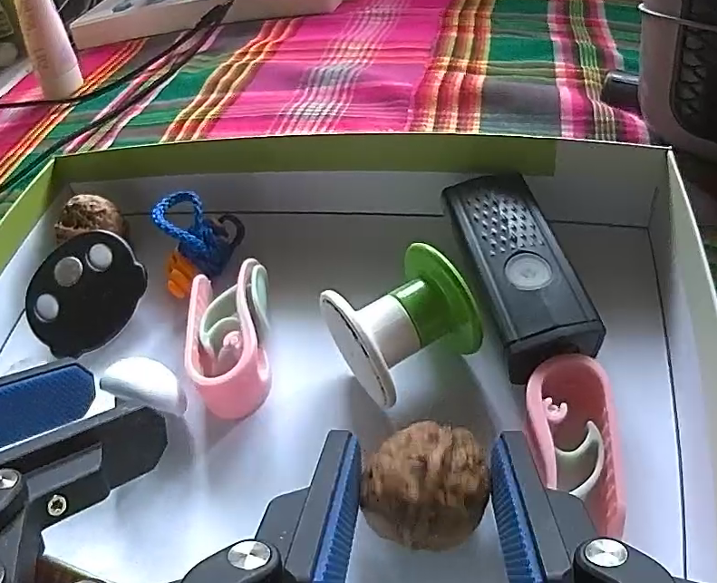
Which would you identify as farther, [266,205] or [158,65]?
[158,65]

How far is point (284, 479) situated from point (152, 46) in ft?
1.20

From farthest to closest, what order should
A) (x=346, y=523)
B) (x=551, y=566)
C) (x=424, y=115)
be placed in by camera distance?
(x=424, y=115) > (x=346, y=523) > (x=551, y=566)

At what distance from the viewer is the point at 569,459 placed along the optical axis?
116 millimetres

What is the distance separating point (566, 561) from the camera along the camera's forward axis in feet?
0.24

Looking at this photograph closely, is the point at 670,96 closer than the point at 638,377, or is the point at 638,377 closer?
the point at 638,377

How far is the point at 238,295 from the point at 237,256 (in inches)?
1.59

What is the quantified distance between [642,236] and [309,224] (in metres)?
0.12

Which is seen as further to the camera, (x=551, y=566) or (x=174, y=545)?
(x=174, y=545)

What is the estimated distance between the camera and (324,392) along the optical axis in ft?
0.51

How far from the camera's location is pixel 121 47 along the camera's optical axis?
1.318 feet

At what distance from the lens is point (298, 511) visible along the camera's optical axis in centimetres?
9.2

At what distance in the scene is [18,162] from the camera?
297 mm

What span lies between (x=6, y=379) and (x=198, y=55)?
277mm

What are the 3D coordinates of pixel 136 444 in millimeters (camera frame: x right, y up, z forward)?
(-54, -36, 124)

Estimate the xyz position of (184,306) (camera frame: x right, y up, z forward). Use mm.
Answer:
(-60, -5, 187)

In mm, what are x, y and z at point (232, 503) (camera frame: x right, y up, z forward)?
(-34, -55, 138)

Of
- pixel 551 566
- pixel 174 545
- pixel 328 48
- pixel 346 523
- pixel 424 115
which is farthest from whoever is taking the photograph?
pixel 328 48

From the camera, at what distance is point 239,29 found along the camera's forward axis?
1.184 ft

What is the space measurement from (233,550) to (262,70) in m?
0.28

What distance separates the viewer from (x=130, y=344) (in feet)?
0.59

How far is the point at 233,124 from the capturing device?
0.864ft

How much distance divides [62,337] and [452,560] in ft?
0.47
